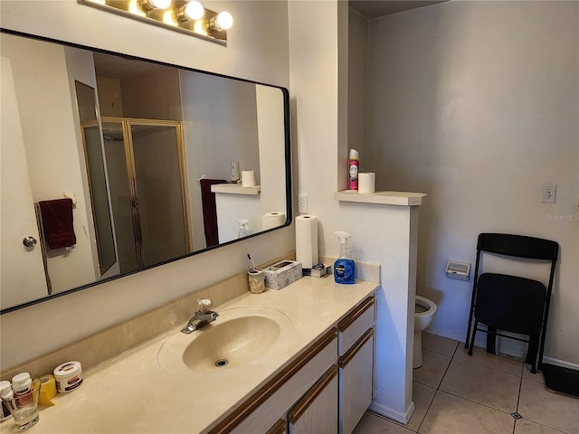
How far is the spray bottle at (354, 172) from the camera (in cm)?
189.8
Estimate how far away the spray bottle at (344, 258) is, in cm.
179.7
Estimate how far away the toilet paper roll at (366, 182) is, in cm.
183.0
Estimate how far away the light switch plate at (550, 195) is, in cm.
222.7
